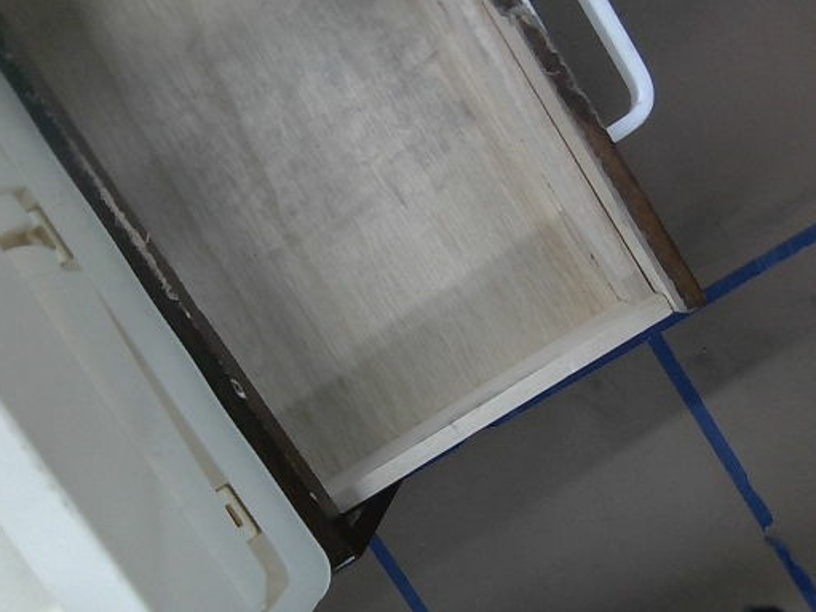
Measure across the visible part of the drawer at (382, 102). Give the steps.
True span ≈ 18.5 cm
Edges: (128, 257), (527, 14)
Apparent span = √((527 - 128)² + (257 - 14)²) = 467 px
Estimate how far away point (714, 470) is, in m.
0.488
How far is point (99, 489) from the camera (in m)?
0.223
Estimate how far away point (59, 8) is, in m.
0.367
